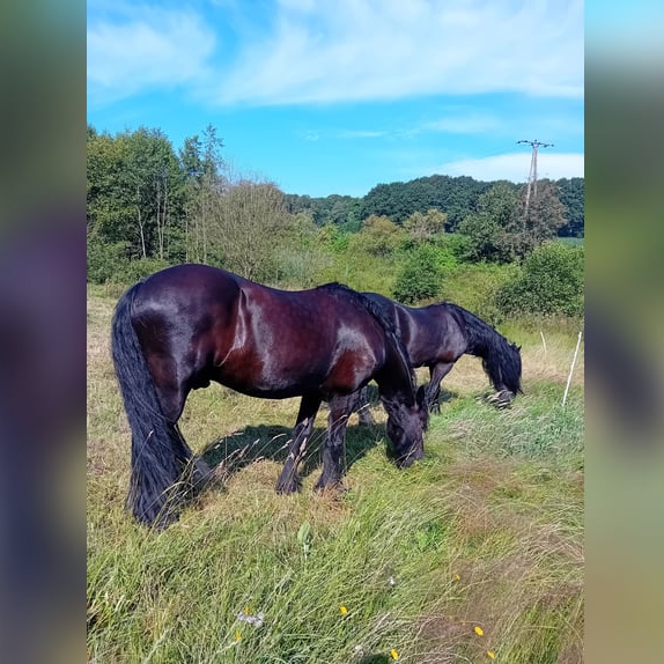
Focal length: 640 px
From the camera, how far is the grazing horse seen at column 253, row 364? The grazing horse seen at column 253, row 364 appears at a camera distance of 13.6 feet.
